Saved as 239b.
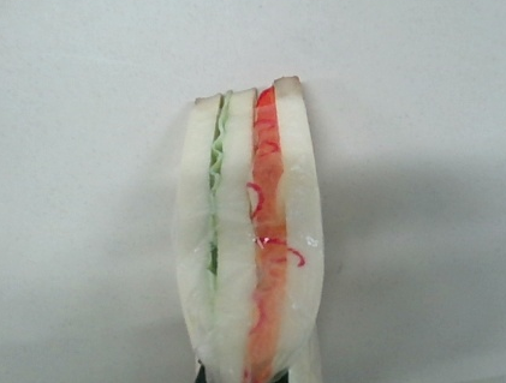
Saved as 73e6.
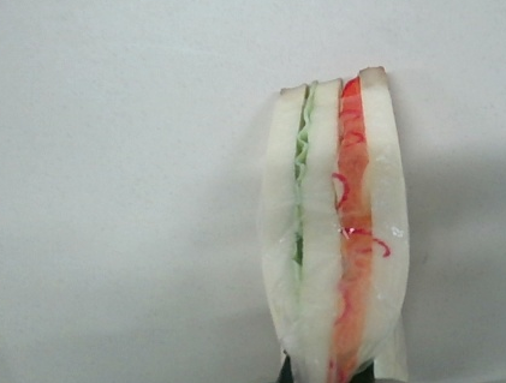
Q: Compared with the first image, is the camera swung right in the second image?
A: no
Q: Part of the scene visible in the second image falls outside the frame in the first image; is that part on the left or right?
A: left
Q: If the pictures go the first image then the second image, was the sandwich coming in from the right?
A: no
